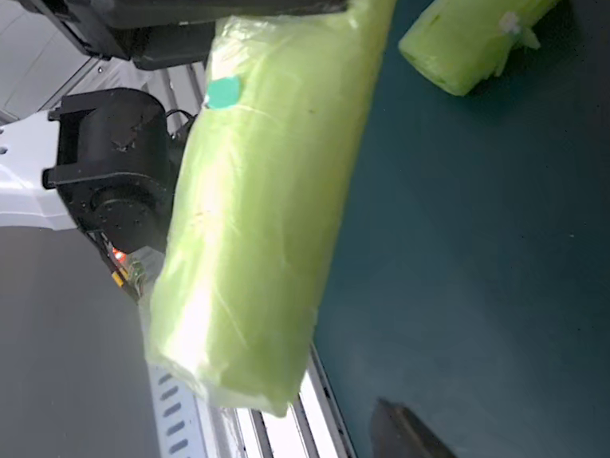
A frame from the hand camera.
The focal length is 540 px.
Question: Depth reading at the lime green roll at x=269, y=180?
Answer: 15.9 cm

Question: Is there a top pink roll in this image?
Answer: No

Question: Distance of the point at x=602, y=348 relative to the point at x=270, y=28?
Answer: 22.1 cm

Question: Distance of the point at x=316, y=420 from the lens?
Answer: 34.9 cm

